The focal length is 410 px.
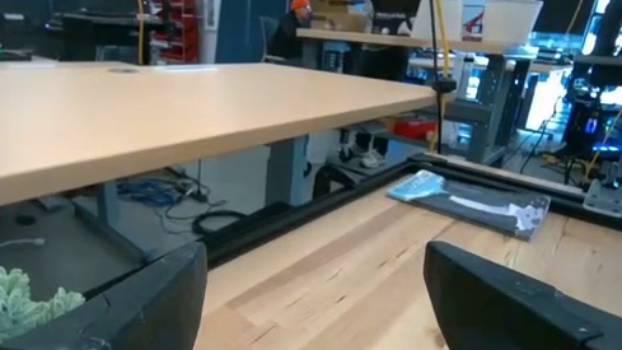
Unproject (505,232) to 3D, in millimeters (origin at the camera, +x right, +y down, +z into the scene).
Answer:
(271, 81, 591)

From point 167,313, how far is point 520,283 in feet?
0.232

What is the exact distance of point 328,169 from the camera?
68.8 cm

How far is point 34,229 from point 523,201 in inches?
84.94

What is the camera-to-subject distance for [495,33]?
2.180 meters

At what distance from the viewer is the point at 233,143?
21.93 inches

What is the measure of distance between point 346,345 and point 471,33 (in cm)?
225.0

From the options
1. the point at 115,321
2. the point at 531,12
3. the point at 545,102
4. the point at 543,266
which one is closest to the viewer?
the point at 115,321

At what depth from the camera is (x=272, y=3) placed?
2.778m

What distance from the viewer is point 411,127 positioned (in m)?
2.608

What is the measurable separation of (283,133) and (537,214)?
0.401 m

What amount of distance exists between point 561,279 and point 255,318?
14.21 inches

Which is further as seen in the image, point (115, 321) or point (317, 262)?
point (317, 262)

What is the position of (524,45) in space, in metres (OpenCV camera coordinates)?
(1.075, -0.654, 2.185)

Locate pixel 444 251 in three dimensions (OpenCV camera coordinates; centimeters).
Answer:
(3.2, 1.8, 10.0)

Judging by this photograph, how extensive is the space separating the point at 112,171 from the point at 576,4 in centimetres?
350.8

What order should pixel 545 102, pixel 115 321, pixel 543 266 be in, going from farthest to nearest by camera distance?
pixel 545 102, pixel 543 266, pixel 115 321

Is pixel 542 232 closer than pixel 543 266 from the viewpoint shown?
No

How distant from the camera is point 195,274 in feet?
0.312

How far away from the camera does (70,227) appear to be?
2017mm

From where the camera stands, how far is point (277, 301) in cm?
39.5

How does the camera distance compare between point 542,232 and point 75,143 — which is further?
point 542,232

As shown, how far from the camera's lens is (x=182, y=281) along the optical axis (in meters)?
0.086
